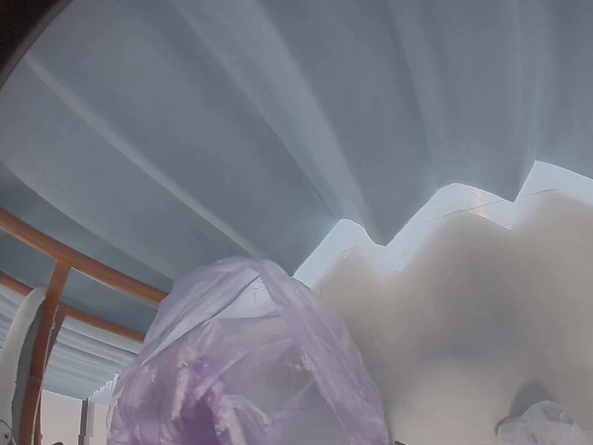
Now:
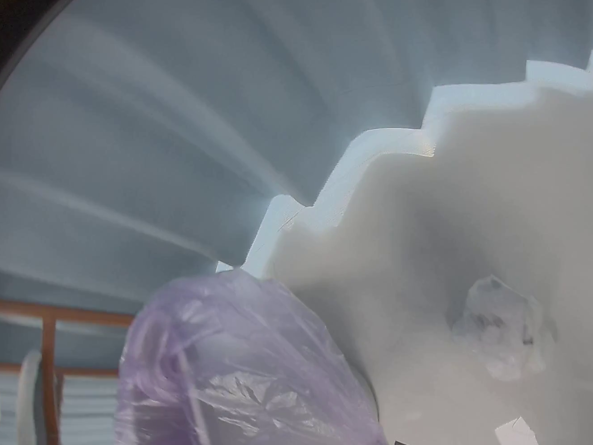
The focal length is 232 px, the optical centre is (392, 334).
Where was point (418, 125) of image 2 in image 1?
[512, 197]
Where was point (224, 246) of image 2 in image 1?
[276, 253]
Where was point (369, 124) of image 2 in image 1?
[463, 178]
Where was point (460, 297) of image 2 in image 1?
[512, 397]
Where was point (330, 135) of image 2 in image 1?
[422, 178]
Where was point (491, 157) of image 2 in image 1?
[576, 256]
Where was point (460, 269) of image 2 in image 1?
[520, 368]
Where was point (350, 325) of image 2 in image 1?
[390, 387]
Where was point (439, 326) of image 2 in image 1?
[483, 419]
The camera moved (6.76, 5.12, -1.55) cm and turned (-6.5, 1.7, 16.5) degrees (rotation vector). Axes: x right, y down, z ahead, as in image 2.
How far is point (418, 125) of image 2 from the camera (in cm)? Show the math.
Same point in image 1: (512, 197)
Lens distortion: too large to triangulate
Depth ≈ 31.1 cm
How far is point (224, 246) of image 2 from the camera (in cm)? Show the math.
Same point in image 1: (276, 253)
Lens distortion: too large to triangulate
Depth ≈ 38.4 cm
